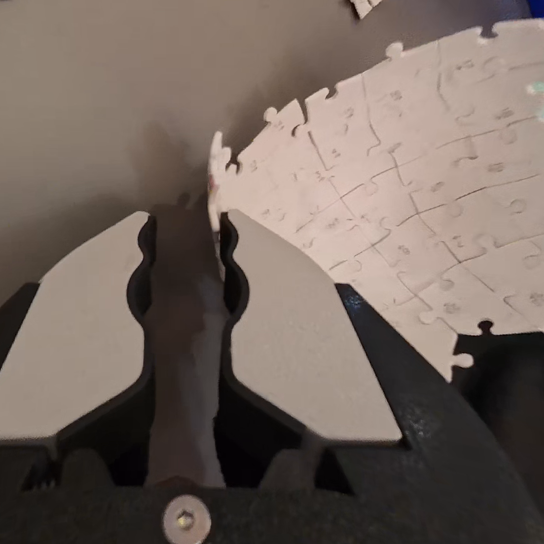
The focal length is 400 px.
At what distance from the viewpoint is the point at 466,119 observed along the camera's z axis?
180 mm

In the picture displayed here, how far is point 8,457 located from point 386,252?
0.178 meters

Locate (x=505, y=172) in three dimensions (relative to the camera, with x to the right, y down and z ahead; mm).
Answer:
(94, -43, 187)

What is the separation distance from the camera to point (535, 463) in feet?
0.996

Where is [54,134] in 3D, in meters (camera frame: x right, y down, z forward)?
(-0.073, -0.046, 0.119)

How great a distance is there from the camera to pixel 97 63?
0.426 ft

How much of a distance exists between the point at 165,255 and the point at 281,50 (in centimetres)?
12.4

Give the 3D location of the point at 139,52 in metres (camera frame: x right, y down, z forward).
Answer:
(-0.052, -0.086, 0.141)

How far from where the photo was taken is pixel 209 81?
0.542 feet

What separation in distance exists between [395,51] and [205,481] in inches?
7.32

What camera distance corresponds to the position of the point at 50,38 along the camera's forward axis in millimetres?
118

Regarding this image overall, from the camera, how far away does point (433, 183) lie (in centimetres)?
19.3

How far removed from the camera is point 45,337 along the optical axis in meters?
0.073

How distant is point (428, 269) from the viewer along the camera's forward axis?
20.5 cm

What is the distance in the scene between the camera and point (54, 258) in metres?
0.119
